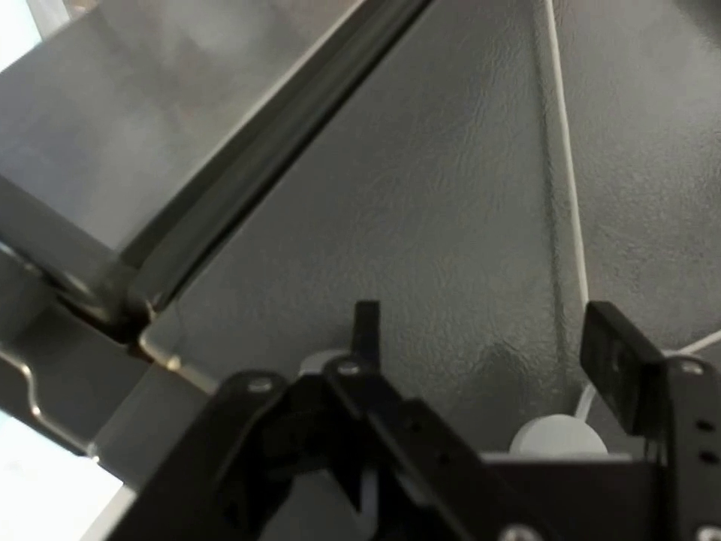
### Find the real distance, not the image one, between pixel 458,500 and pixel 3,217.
14.1 cm

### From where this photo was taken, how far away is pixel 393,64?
21.7 cm

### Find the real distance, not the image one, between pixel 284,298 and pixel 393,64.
10.7 cm

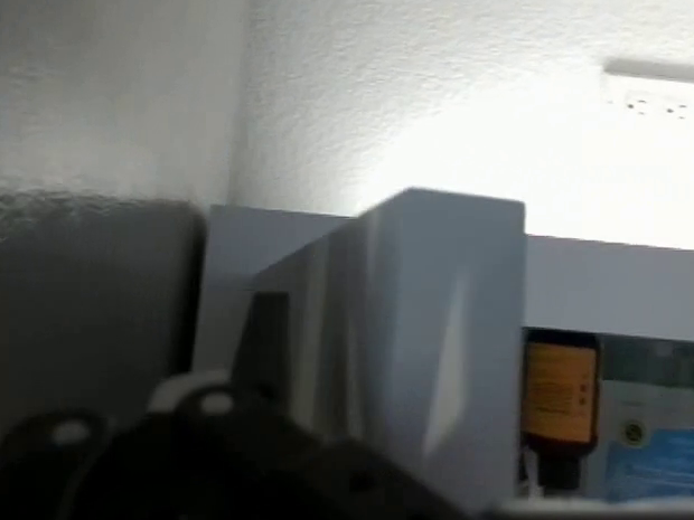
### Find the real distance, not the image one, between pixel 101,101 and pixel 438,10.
58.4 cm

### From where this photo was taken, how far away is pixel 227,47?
63.7 cm

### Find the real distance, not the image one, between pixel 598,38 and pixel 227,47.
39.6 cm

